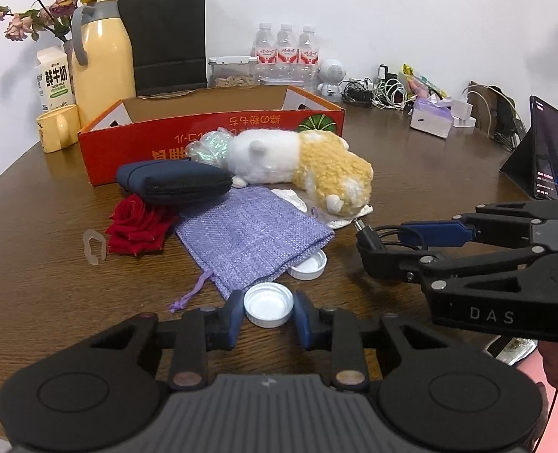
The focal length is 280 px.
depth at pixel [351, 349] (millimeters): 75
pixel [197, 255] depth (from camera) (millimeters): 198
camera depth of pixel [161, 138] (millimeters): 281
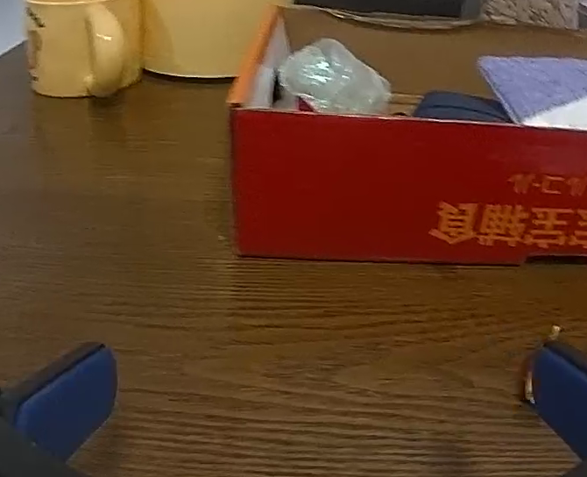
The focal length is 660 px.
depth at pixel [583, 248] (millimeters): 282
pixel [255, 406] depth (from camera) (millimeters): 216
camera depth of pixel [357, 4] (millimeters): 618
